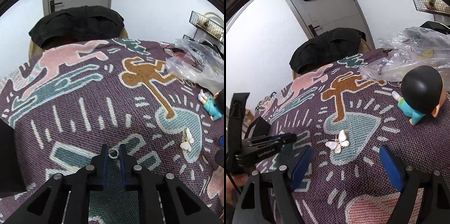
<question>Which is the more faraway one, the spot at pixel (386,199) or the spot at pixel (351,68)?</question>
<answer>The spot at pixel (351,68).</answer>
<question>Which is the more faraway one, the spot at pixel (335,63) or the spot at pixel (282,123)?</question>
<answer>The spot at pixel (335,63).</answer>
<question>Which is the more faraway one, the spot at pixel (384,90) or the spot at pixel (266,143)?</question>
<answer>The spot at pixel (384,90).</answer>
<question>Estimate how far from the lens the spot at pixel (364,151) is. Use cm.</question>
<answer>14.7 centimeters.</answer>
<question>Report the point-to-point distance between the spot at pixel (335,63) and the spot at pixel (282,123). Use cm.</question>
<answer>29.7 centimeters.</answer>
